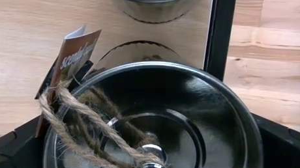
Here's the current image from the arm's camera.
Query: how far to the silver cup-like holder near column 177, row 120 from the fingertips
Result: about 3.1 centimetres
